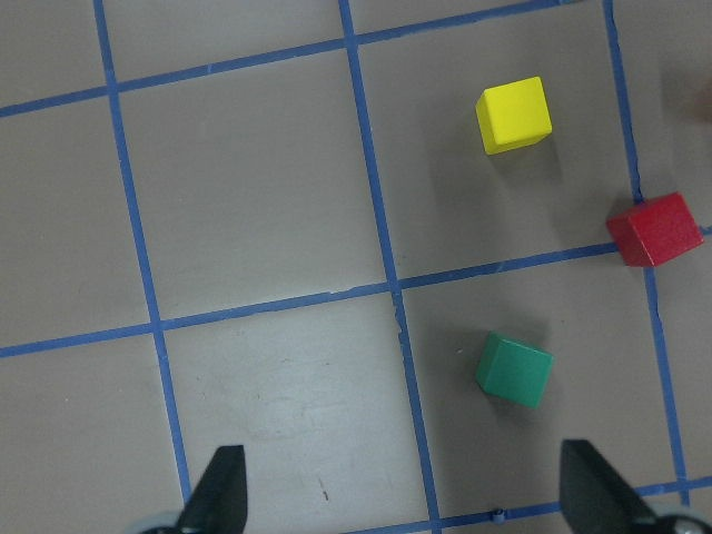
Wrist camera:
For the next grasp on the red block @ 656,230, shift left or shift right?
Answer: right
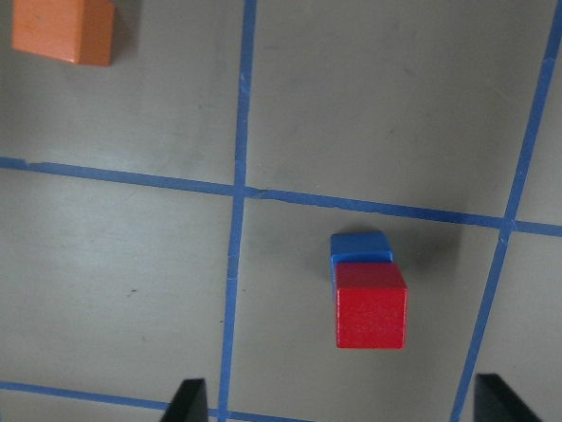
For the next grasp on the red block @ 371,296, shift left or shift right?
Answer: right
